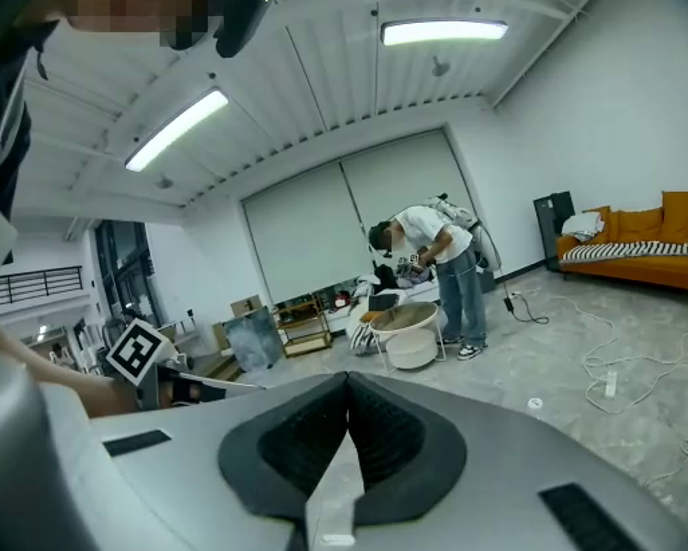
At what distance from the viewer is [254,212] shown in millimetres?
3089

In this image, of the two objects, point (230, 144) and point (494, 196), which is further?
point (494, 196)

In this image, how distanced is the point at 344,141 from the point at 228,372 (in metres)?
3.675

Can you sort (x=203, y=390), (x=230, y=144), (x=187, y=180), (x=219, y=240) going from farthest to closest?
(x=219, y=240) → (x=187, y=180) → (x=230, y=144) → (x=203, y=390)

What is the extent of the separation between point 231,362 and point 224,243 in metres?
1.903

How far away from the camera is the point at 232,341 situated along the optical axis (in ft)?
8.457

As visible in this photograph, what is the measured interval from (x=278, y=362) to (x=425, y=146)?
3.851 meters

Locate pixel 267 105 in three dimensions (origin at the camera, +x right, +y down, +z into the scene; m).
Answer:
(-0.823, -1.794, 1.703)

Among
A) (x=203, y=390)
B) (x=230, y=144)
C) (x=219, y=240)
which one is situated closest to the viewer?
(x=203, y=390)

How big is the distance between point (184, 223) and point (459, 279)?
4.189 m

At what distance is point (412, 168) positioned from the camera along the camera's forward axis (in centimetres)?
272.3

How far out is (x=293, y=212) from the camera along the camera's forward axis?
118.84 inches

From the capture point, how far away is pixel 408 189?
2772mm

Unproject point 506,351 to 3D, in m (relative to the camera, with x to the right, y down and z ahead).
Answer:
(1.224, 0.584, 1.222)

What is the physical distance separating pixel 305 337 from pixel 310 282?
0.831 m

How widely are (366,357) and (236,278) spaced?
93.13 inches

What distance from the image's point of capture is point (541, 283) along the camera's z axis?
1889 mm

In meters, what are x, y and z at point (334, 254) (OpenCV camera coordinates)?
(-0.142, -0.323, 3.018)

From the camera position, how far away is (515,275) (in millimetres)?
2443

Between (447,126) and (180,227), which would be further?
(180,227)

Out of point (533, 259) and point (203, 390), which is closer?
point (203, 390)

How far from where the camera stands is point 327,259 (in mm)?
3035

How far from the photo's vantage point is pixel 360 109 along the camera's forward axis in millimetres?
2225
